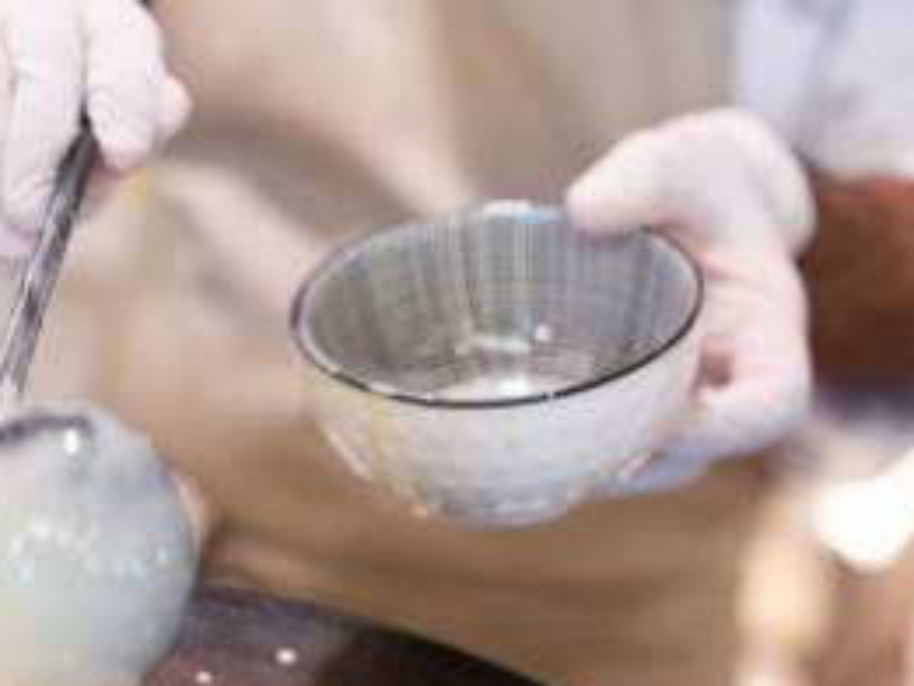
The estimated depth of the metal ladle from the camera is 1.0 metres.
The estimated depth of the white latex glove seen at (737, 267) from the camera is 1.2 metres.
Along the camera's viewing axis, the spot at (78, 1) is 1.1 metres out.
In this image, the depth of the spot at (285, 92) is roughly 1.4 metres.
